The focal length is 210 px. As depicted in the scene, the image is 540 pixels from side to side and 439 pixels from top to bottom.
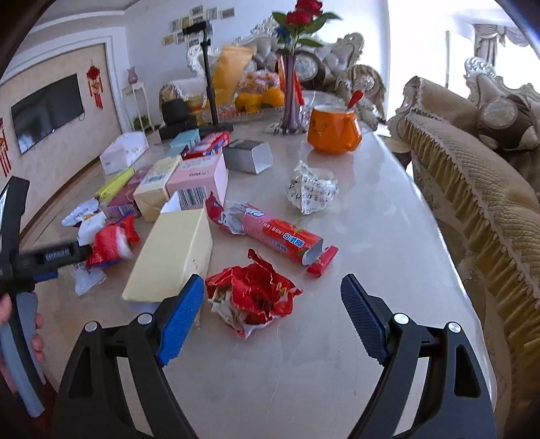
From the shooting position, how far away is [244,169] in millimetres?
316

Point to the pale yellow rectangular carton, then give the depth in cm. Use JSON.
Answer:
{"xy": [171, 257], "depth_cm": 13.1}

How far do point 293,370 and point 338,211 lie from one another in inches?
6.93

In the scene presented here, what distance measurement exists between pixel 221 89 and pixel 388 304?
2.568 ft

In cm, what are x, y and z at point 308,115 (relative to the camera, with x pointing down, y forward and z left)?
(-27.1, 47.4, -8.9)

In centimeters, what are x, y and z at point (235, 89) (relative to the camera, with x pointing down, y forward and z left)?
(-51.8, 68.4, 15.0)

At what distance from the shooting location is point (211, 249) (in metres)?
0.201

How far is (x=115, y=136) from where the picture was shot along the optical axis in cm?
250.5

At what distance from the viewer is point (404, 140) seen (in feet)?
3.038

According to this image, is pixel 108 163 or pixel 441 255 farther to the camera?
pixel 108 163

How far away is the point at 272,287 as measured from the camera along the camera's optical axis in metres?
0.130

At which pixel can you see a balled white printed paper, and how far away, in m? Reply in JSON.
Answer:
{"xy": [311, 190], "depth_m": 0.210}

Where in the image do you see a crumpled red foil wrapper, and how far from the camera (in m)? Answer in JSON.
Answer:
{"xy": [253, 297], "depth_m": 0.127}

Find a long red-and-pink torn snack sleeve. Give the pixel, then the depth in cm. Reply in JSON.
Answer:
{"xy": [273, 232], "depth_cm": 18.3}

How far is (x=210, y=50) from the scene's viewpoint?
1536 millimetres

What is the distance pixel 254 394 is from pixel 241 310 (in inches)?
2.38

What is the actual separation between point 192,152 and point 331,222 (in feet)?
0.840

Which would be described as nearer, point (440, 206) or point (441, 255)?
point (441, 255)

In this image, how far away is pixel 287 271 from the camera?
176 millimetres

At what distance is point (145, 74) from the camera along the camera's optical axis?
223.2cm

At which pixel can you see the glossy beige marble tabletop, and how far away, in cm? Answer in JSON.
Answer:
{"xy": [353, 237], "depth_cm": 20.0}

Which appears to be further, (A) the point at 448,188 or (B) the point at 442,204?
(B) the point at 442,204
